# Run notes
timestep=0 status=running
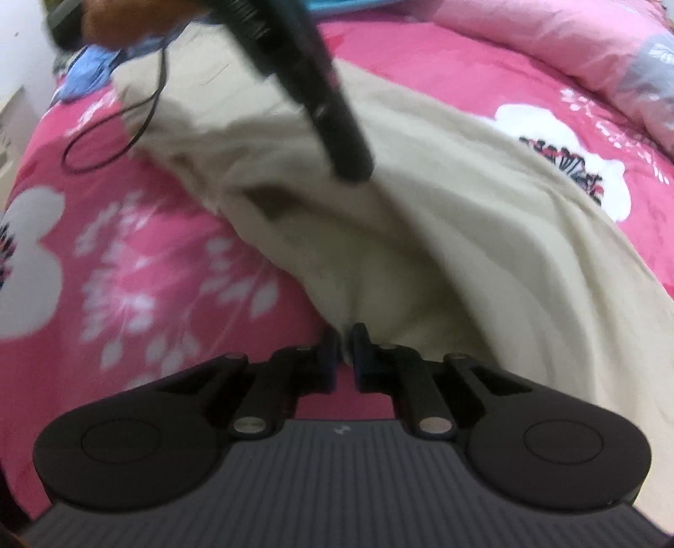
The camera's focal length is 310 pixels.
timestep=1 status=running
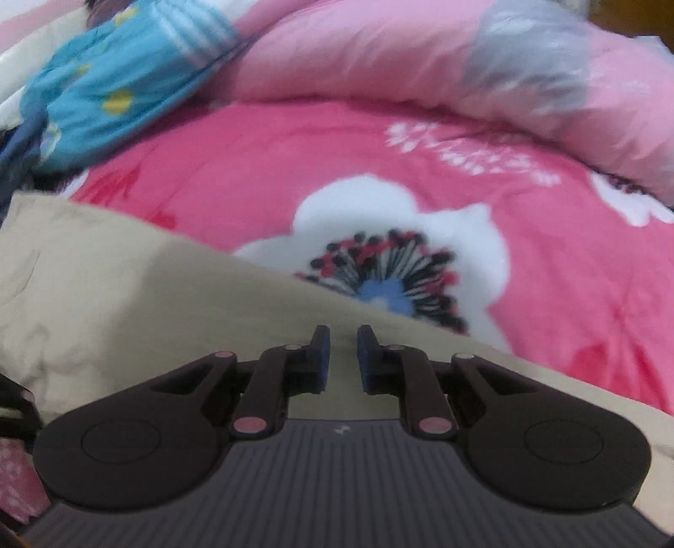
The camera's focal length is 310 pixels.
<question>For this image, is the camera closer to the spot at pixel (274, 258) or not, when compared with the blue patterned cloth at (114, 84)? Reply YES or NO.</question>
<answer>YES</answer>
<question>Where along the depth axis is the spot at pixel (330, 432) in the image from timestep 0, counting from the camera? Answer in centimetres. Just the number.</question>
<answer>6.1</answer>
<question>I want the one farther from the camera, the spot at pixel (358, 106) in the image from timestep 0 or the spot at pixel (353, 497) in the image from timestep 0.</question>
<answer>spot at pixel (358, 106) in the image from timestep 0</answer>
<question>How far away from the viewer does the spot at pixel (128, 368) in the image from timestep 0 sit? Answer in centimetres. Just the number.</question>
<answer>15.5</answer>
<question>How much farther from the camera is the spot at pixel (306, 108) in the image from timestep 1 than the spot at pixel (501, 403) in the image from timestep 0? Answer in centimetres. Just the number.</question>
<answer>30.2</answer>
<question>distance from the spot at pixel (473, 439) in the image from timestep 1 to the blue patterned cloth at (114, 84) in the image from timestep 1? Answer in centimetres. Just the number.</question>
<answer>55.9</answer>
